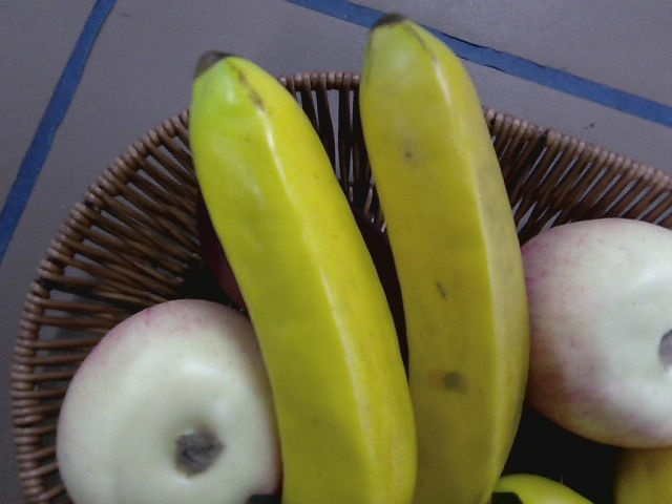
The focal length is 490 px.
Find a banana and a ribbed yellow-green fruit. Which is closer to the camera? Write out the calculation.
Banana: pixel (435, 165), depth ≈ 12.2 cm
Ribbed yellow-green fruit: pixel (517, 488), depth ≈ 14.4 cm
Compare the depths: 12.2 < 14.4
Closer to the camera: banana
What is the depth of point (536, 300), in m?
0.151
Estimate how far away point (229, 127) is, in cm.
11.6
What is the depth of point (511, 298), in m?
0.126
